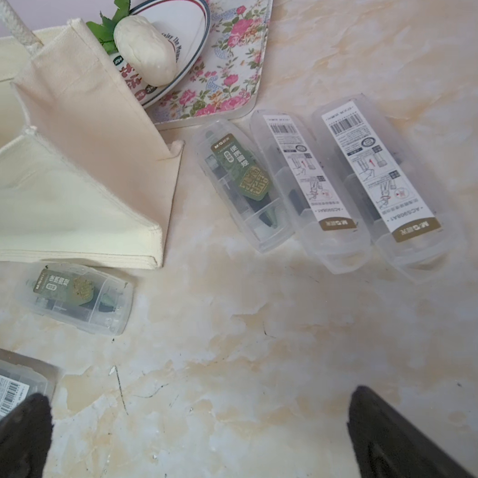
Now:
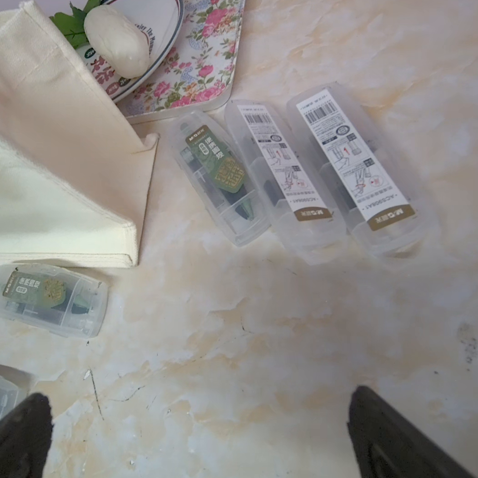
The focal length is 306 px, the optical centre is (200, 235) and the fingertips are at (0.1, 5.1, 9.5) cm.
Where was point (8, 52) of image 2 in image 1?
[54, 64]
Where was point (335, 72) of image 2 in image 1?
[360, 84]
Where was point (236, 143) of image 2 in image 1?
[261, 152]
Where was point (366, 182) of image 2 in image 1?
[392, 194]
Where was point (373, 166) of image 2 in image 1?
[398, 178]
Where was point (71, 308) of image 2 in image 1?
[98, 306]
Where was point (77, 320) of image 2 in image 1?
[104, 318]
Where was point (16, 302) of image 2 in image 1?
[46, 298]
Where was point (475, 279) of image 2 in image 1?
out of view
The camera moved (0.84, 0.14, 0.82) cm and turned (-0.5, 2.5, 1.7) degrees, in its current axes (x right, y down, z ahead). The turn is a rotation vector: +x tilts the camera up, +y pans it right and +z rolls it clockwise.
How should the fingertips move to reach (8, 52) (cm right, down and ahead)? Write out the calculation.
Same point in image 1: (54, 64)
Lens distortion: small
With the camera's turn undone = (54, 64) rotated by (0.5, -2.5, -1.7) degrees = (31, 61)
Disparity in x = 31 − 8 = 23 px
Pixels from centre = 31 − 200 = -169 px
Depth = (focal length × move right − pixels from centre × move ahead) / disparity = (306 × 0.84 − (-169) × 0.82) / 23 = (257.04 − (-138.58)) / 23 = 395.62 / 23 = 17.2 cm
Right of the camera ≈ -10.8 cm
Down from the camera ≈ -9.6 cm
Offset = (right, down, depth) − fingertips = (-10.8, -9.6, 17.2) − (0.1, 5.1, 9.5) = (-10.9, -14.7, 7.7) cm
If I closed now, would that point be between the fingertips? no
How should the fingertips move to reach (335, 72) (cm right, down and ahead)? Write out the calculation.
Same point in image 1: (360, 84)
Lens distortion: small
With the camera's turn undone = (360, 84) rotated by (0.5, -2.5, -1.7) degrees = (340, 79)
Disparity in y = 79 − 72 = 7 px, too small to triangulate
Depth by eye ≈ 25.6 cm
Right of the camera ≈ 11.4 cm
Down from the camera ≈ -12.7 cm
Offset = (right, down, depth) − fingertips = (11.4, -12.7, 25.6) − (0.1, 5.1, 9.5) = (11.3, -17.8, 16.1) cm
If I closed now, would that point be between the fingertips? no
